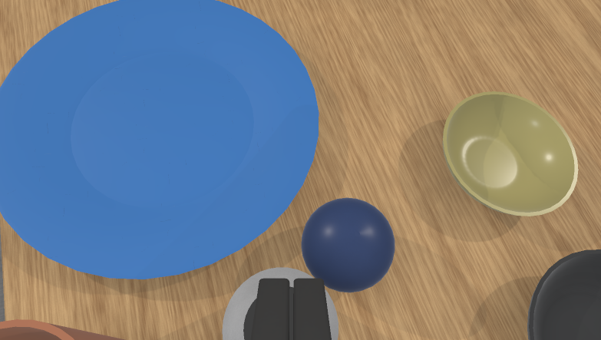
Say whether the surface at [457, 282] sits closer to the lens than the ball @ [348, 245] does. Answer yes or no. No
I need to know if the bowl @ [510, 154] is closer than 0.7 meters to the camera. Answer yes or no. Yes
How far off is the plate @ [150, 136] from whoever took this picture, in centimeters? Roughly 32 centimeters from the viewpoint.
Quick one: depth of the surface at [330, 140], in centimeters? Around 34 centimeters.
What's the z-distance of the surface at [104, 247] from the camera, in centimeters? 27 centimeters.
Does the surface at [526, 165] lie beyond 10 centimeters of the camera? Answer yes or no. Yes
